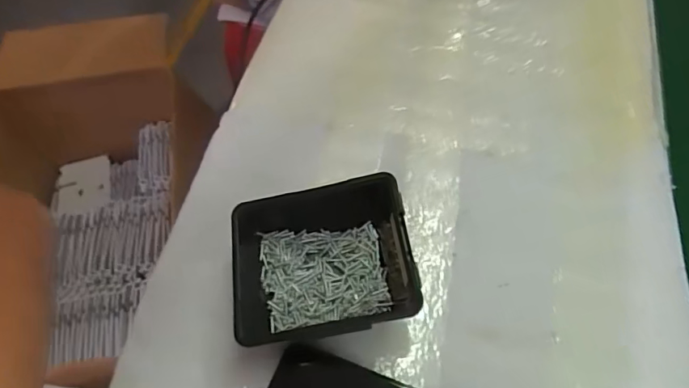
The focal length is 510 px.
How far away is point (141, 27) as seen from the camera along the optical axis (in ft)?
3.912

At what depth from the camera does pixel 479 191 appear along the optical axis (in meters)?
0.499

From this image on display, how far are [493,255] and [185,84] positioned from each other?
1015 mm

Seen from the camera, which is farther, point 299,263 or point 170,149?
point 170,149

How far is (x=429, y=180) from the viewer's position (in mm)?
506

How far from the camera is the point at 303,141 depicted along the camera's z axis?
0.540 metres

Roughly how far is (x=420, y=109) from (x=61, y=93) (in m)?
0.906

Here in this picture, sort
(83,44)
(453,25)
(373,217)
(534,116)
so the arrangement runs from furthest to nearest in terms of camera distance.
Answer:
(83,44) > (453,25) > (534,116) > (373,217)

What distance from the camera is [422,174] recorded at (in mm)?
515

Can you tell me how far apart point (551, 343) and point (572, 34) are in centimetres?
37.2

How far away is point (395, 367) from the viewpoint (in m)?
0.403

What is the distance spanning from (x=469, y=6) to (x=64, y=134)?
1.046 m

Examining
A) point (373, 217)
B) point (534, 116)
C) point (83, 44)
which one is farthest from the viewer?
point (83, 44)

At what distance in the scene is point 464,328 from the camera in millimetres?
425

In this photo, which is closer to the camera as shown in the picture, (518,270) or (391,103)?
(518,270)

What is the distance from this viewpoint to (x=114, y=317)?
3.318 feet

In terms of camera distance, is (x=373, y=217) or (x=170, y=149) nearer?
(x=373, y=217)

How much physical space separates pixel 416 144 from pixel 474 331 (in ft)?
0.660

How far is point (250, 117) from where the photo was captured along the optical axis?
0.555 m

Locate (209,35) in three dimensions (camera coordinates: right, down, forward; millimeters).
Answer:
(-323, -381, 1217)

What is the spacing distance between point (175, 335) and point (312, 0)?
0.442 m

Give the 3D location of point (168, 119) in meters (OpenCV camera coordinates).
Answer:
(-0.426, -0.181, 1.230)

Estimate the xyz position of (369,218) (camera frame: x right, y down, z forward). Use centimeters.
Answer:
(2.3, 2.2, 46.2)
